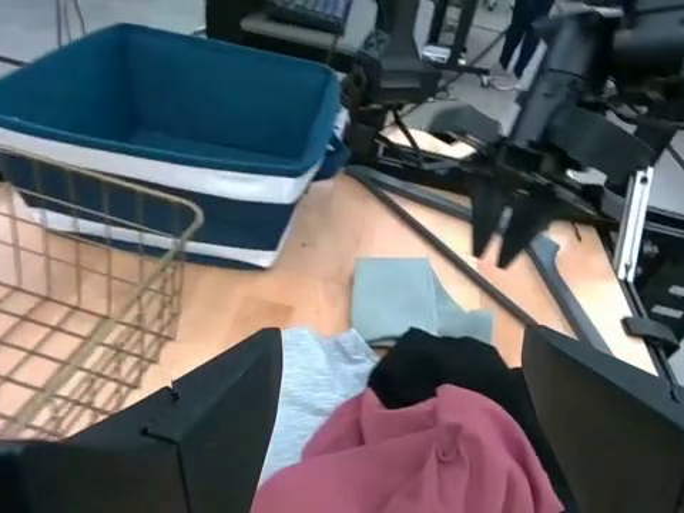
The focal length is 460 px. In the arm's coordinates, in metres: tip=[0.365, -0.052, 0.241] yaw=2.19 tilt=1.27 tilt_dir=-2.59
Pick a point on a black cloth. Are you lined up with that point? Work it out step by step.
Black cloth: at (428, 362)
Where the gripper would land if lowered vertically: below the picture
Gap right in the picture ≈ 0.076 m
Gap up in the picture ≈ 0.141 m
Picture right, in the arm's axes = (cos(yaw), sin(yaw)) = (cos(2.19), sin(2.19)) = (-0.580, 0.814)
Picture up, in the arm's axes = (-sin(yaw), cos(yaw)) = (-0.814, -0.580)
Move = gap right × picture right + gap up × picture up = 0.076 × (-0.580, 0.814) + 0.141 × (-0.814, -0.580) = (-0.159, -0.020) m
Target = tip + move = (0.365, -0.052) + (-0.159, -0.020) = (0.206, -0.072) m
Length of the move = √((-0.159)² + (-0.020)²) = 0.160 m
Lined up (within 0.02 m)? 0.160 ≥ 0.02, so no
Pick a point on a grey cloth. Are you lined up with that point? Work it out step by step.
Grey cloth: at (402, 301)
Where the gripper would land if lowered vertically: below the picture
Gap right in the picture ≈ 0.079 m
Gap up in the picture ≈ 0.256 m
Picture right, in the arm's axes = (cos(yaw), sin(yaw)) = (cos(2.19), sin(2.19)) = (-0.580, 0.814)
Picture up, in the arm's axes = (-sin(yaw), cos(yaw)) = (-0.814, -0.580)
Move = gap right × picture right + gap up × picture up = 0.079 × (-0.580, 0.814) + 0.256 × (-0.814, -0.580) = (-0.254, -0.084) m
Target = tip + move = (0.365, -0.052) + (-0.254, -0.084) = (0.111, -0.136) m
Length of the move = √((-0.254)² + (-0.084)²) = 0.268 m
Lined up (within 0.02 m)? 0.268 ≥ 0.02, so no
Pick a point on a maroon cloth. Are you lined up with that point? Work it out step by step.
Maroon cloth: at (436, 456)
Where the gripper would land if lowered vertically: below the picture
Gap right in the picture ≈ 0.069 m
Gap up in the picture ≈ 0.064 m
Picture right, in the arm's axes = (cos(yaw), sin(yaw)) = (cos(2.19), sin(2.19)) = (-0.580, 0.814)
Picture up, in the arm's axes = (-sin(yaw), cos(yaw)) = (-0.814, -0.580)
Move = gap right × picture right + gap up × picture up = 0.069 × (-0.580, 0.814) + 0.064 × (-0.814, -0.580) = (-0.092, 0.019) m
Target = tip + move = (0.365, -0.052) + (-0.092, 0.019) = (0.273, -0.033) m
Length of the move = √((-0.092)² + 0.019²) = 0.094 m
Lined up (within 0.02 m)? 0.094 ≥ 0.02, so no
